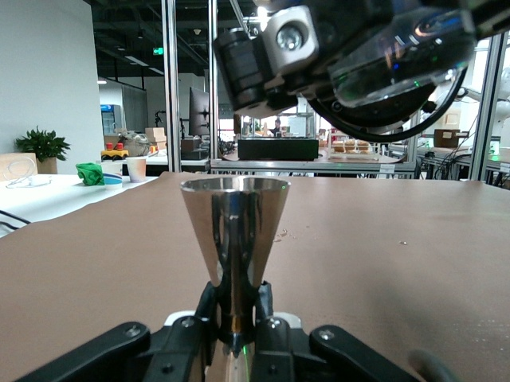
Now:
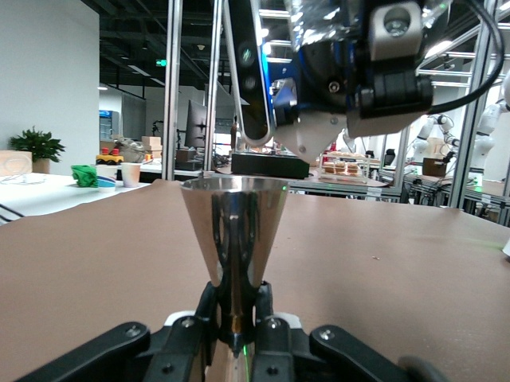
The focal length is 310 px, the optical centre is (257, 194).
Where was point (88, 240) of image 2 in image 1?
[98, 244]
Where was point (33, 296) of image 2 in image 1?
[41, 314]
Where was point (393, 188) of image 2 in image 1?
[406, 163]
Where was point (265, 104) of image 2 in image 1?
moved
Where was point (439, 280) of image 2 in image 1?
[477, 264]
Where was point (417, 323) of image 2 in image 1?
[464, 318]
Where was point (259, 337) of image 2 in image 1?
on the gripper
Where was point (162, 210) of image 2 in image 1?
[172, 205]
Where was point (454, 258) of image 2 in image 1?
[488, 237]
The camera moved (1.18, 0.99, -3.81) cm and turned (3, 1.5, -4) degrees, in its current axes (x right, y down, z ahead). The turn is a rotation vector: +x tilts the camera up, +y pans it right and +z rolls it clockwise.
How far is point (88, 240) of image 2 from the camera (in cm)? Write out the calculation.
Match in image 1: (98, 244)
Lens distortion: small
Without the rotation = (98, 244) rotated by (-3, -1.5, 4) degrees = (82, 250)
Shift in y = 250 - 240 = 10 px
Pixels from centre = 250 - 194 = 56 px
Depth = (focal length * move down - pixels from centre * move ahead) / shift = (310 * 0.99 - 56 * (-3.81)) / 10 = (306.9 - (-213.36)) / 10 = 520.26 / 10 = 52.0 cm
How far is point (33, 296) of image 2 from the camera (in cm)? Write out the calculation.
Match in image 1: (41, 314)
Lens distortion: small
Without the rotation = (41, 314) rotated by (-3, -1.5, 4) degrees = (15, 319)
Shift in y = 319 - 296 = 23 px
Pixels from centre = 319 - 194 = 125 px
Depth = (focal length * move down - pixels from centre * move ahead) / shift = (310 * 0.99 - 125 * (-3.81)) / 23 = (306.9 - (-476.25)) / 23 = 783.15 / 23 = 34.0 cm
